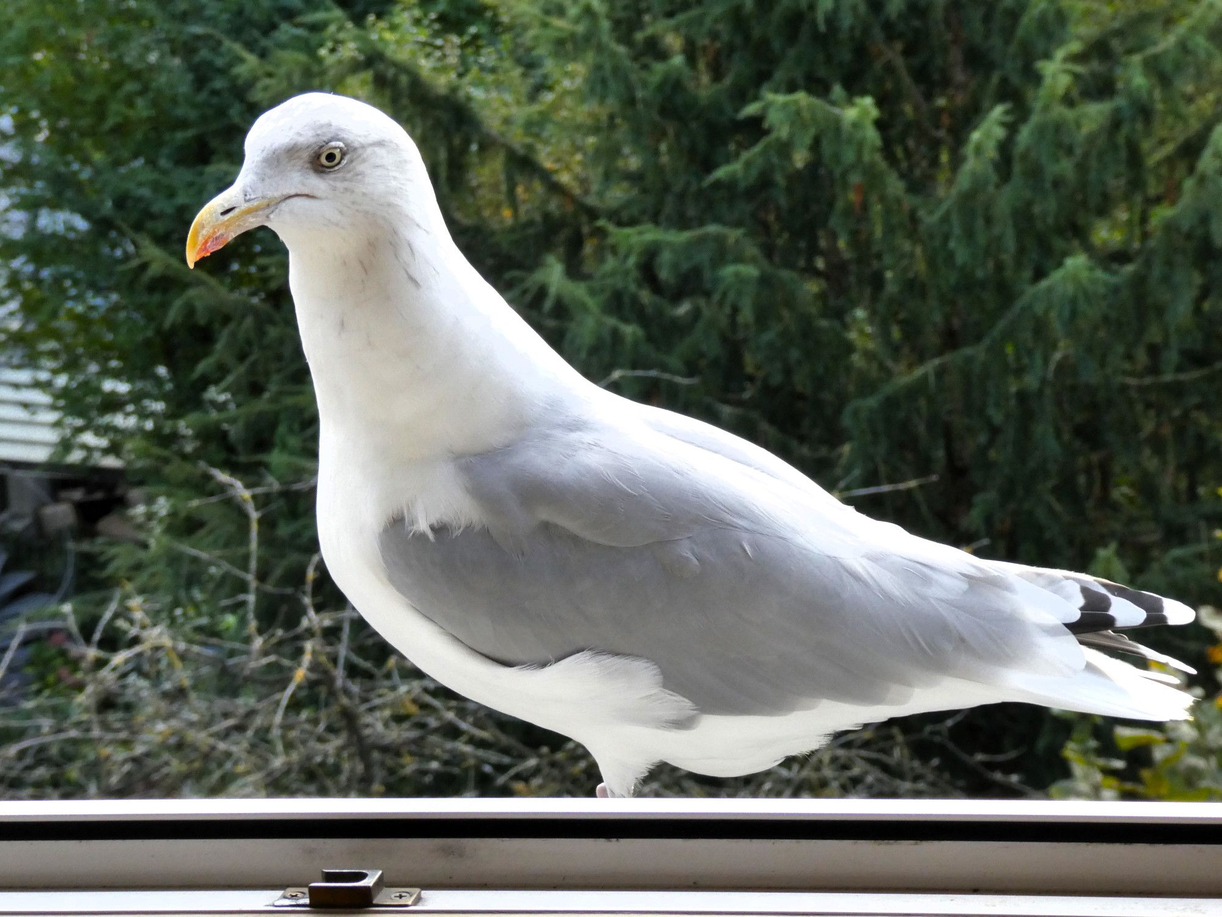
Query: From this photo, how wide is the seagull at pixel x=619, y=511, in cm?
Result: 16.6 centimeters
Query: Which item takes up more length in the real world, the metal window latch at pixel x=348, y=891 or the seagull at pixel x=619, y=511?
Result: The seagull
